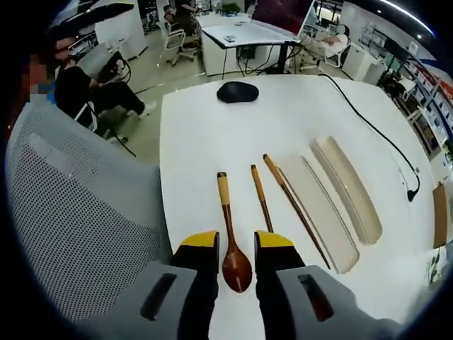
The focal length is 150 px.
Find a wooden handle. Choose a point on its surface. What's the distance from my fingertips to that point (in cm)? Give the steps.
Where the fingertips would meet: pixel (246, 226), depth ≈ 12.8 cm
Wooden handle: pixel (222, 180), depth ≈ 24.0 cm
Forward = object depth − fingertip depth = 24.0 − 12.8 = 11.2 cm
Right of the fingertips ≈ -2.9 cm
Down from the fingertips ≈ -3.2 cm
Total distance = √(forward² + right² + down²) = √(11.2² + (-2.9)² + (-3.2)²) = 12.0 cm
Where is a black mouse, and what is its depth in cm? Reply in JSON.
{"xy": [233, 91], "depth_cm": 32.1}
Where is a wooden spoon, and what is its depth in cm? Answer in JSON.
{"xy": [236, 268], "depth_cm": 15.9}
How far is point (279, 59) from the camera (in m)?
0.557
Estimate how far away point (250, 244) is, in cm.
19.4
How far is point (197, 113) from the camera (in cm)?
31.9
